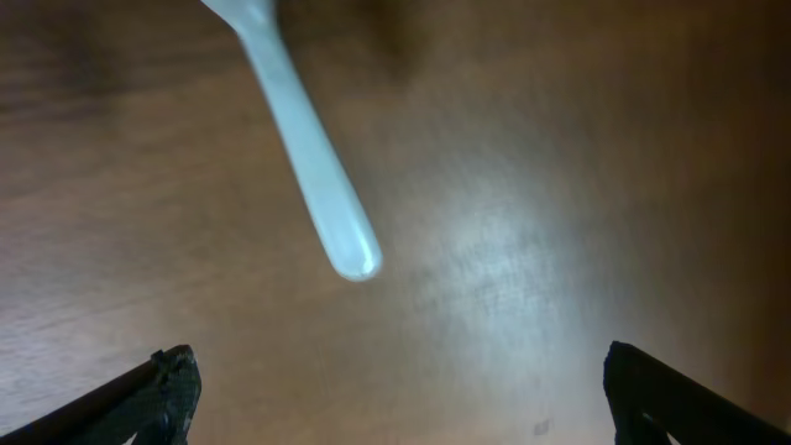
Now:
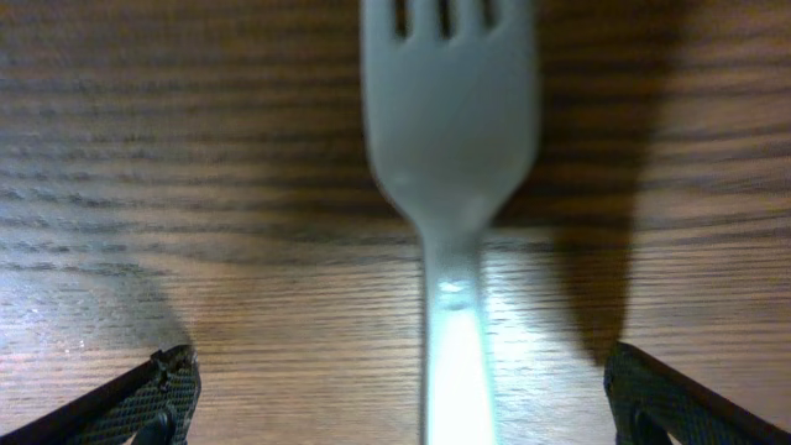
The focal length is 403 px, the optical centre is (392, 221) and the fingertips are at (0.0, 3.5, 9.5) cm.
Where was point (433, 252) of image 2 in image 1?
[251, 45]
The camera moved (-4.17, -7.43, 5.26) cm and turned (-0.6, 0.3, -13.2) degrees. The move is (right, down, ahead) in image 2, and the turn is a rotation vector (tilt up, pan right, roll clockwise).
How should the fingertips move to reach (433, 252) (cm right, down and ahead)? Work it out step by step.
Same point in image 1: (251, 45)
Lens distortion: small
Corrected for the turn = (251, 45) rotated by (0.6, -0.3, 13.2) degrees = (293, 12)
Parallax in y = 12 − 252 = -240 px
Pixels from centre = 12 − 221 = -209 px
Depth = (focal length × move down − pixels from centre × move ahead) / parallax = (403 × (-7.43) − (-209) × 5.26) / (-240) = (-2994.29 − (-1099.34)) / (-240) = -1894.95 / (-240) = 7.9 cm
Right of the camera = (x − centre x) × depth / focal length = (433 − 392) × 7.9 / 403 = 0.8 cm
Down from the camera = (y − centre y) × depth / focal length = (252 − 221) × 7.9 / 403 = 0.6 cm
From the fingertips = (right, down, depth) − fingertips = (0.8, 0.6, 7.9) − (0.0, 3.5, 9.5) = (0.8, -2.9, -1.6) cm
Between the fingers? no
